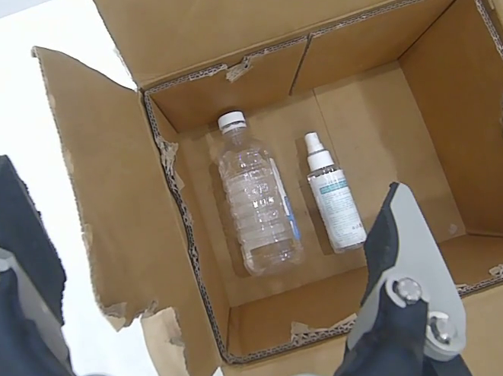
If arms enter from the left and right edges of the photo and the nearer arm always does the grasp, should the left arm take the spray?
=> no
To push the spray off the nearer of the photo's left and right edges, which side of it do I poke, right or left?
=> left
